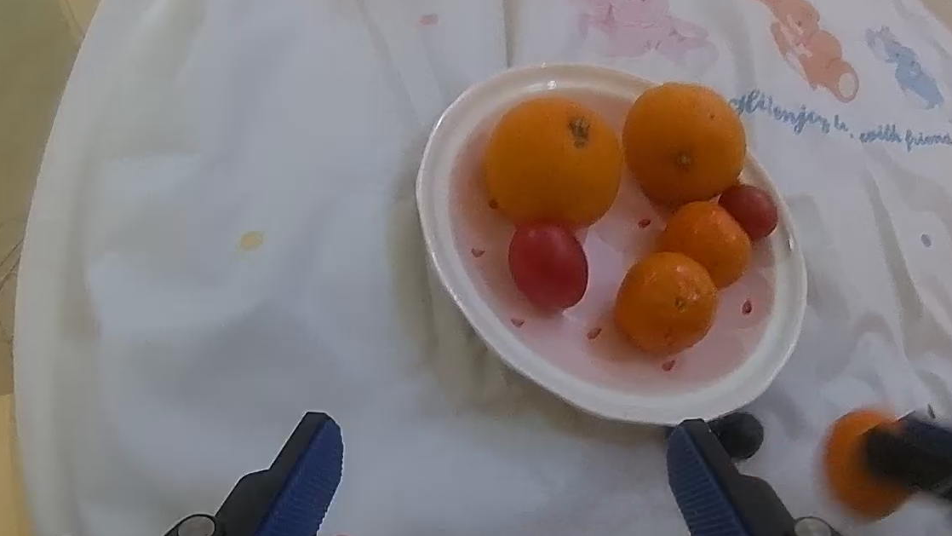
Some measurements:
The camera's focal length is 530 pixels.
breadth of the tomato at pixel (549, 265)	1.3 inches
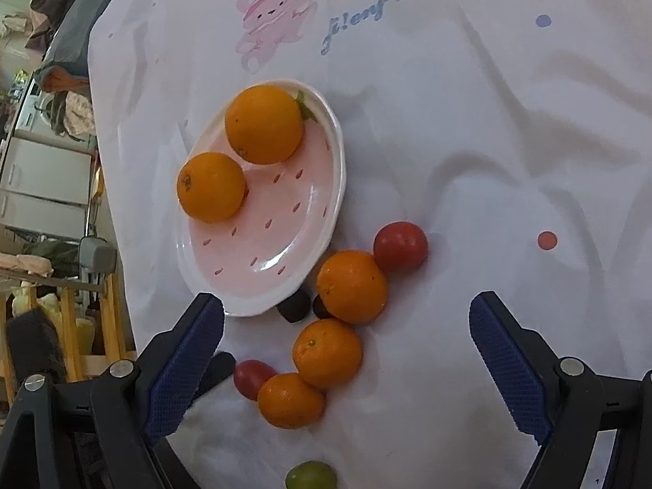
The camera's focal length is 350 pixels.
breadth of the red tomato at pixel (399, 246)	1.2 inches
